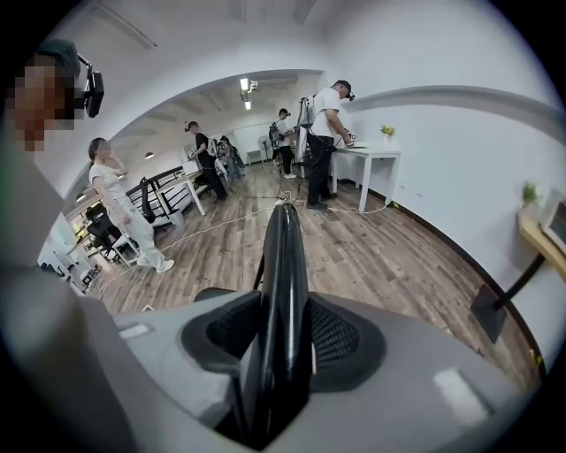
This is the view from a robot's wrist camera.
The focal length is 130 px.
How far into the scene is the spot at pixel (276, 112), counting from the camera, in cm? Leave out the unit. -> 487.0
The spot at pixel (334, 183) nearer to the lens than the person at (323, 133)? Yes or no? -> no
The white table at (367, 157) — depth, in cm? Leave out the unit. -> 124.0
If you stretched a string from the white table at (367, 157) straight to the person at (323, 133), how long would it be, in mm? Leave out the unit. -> 576
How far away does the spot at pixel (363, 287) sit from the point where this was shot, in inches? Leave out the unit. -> 33.4
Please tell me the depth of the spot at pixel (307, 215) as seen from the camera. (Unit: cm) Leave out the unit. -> 177.9
